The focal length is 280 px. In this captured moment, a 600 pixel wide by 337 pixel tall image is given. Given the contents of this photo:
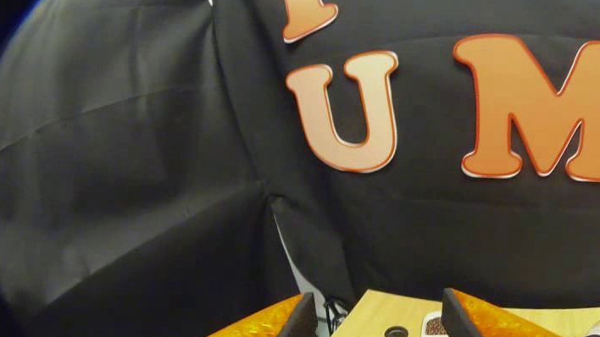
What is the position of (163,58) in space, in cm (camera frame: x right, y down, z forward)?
(-44.1, -37.5, 69.1)

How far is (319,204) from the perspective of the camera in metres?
0.892

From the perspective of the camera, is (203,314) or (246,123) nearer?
(203,314)

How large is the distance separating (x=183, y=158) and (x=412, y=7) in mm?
705

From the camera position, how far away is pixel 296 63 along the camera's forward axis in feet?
2.242

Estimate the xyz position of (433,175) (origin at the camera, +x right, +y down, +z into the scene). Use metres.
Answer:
(0.281, 0.015, 0.523)

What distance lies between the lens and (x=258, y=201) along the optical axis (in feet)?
2.997

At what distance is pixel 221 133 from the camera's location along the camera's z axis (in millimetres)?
842

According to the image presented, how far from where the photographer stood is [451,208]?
1.693 feet

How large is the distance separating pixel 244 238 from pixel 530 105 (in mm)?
873

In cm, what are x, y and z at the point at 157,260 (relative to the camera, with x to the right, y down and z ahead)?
(-39.1, 25.3, 60.5)

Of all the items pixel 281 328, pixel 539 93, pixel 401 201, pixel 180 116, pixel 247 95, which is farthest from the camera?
pixel 247 95

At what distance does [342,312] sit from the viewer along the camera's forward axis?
1.092m

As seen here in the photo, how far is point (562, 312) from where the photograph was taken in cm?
32.1

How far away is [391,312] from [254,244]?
0.514 meters

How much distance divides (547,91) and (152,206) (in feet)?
2.966

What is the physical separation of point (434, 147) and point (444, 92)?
0.132 meters

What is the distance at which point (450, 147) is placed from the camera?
47.6 centimetres

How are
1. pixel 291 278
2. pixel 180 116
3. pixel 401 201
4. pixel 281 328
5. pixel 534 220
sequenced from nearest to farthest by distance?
pixel 281 328 < pixel 534 220 < pixel 401 201 < pixel 180 116 < pixel 291 278

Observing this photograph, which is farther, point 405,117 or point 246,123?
point 246,123

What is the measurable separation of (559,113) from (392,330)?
65.1cm

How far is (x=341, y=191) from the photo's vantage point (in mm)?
756

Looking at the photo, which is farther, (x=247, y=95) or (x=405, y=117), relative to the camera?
(x=247, y=95)
